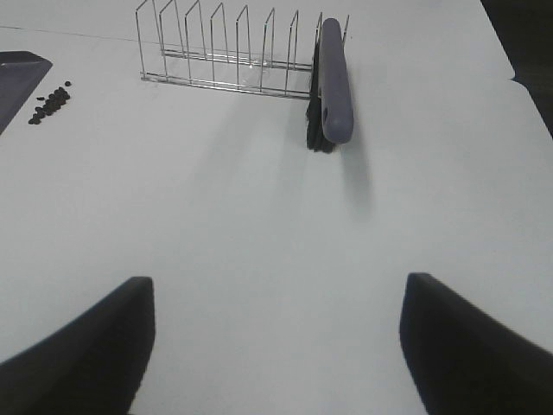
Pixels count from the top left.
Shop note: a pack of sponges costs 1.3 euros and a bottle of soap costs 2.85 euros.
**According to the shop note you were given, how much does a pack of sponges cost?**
A pack of sponges costs 1.3 euros.

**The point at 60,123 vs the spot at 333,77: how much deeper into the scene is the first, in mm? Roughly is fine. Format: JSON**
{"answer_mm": 135}

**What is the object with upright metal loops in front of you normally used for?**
Holding things upright, such as plates

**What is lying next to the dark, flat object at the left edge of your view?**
A small cluster of black pieces is lying next to it.

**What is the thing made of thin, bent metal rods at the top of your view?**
A wire rack

